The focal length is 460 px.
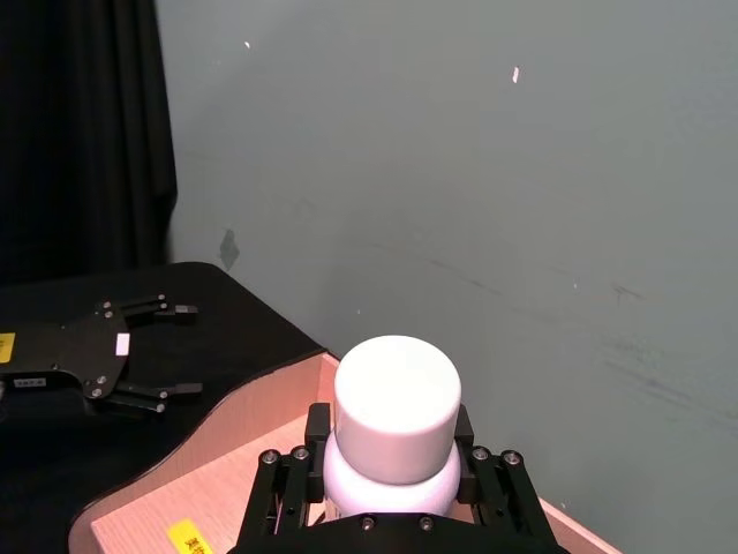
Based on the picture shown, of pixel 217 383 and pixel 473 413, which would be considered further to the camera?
pixel 217 383

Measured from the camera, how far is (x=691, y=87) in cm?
28.7

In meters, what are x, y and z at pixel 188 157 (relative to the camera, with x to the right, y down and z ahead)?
(-0.333, -0.225, 0.848)

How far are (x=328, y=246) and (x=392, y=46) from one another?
250mm

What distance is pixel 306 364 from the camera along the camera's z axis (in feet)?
1.152

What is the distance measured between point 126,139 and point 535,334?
0.821 meters

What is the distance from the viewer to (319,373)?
36.6 cm

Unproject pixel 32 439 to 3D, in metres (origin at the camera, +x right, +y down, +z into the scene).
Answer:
(-0.306, 0.149, 0.413)

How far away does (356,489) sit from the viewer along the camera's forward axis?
0.122 meters

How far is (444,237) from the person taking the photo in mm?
456

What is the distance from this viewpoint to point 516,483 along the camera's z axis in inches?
5.03

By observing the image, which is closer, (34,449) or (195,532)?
(195,532)

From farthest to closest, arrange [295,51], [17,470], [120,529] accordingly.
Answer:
[295,51], [17,470], [120,529]

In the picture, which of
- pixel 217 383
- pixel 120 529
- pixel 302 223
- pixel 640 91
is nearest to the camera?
pixel 120 529

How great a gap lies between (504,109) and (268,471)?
35.1 cm

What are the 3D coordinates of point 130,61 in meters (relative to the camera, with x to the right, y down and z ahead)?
(-0.429, -0.394, 0.821)

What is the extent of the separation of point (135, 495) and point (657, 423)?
0.371m

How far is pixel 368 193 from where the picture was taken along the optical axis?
0.523m

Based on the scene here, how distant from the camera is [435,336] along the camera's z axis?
49.1 centimetres

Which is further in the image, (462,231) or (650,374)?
(462,231)

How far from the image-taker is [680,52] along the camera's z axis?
0.287m

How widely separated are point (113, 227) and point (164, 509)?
30.32 inches

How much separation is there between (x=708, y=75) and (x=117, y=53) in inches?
35.46
